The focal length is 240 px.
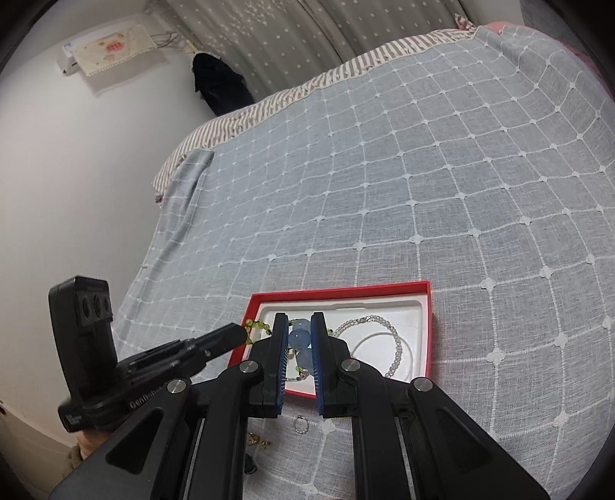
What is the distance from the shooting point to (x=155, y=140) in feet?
5.286

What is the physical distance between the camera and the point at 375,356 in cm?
16.6

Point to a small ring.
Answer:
[300, 424]

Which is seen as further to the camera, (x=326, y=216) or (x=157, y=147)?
(x=157, y=147)

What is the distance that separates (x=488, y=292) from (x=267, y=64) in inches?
102.69

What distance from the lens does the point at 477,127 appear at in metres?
0.280

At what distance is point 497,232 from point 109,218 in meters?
2.001

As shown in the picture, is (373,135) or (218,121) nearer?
(373,135)

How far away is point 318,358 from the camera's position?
82 mm

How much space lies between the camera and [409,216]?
0.282m

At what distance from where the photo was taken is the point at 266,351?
8.6 cm

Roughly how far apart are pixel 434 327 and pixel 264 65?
2636mm

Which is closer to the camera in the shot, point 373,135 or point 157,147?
point 373,135

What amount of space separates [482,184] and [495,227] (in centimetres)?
8.3

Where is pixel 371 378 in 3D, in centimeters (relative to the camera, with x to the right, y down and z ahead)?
(2.4, 4.0, 6.9)

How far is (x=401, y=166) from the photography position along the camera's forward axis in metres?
0.355

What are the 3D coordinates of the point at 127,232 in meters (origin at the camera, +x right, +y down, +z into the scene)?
(-1.314, -0.203, 1.429)

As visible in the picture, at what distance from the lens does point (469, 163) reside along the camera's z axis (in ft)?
0.890
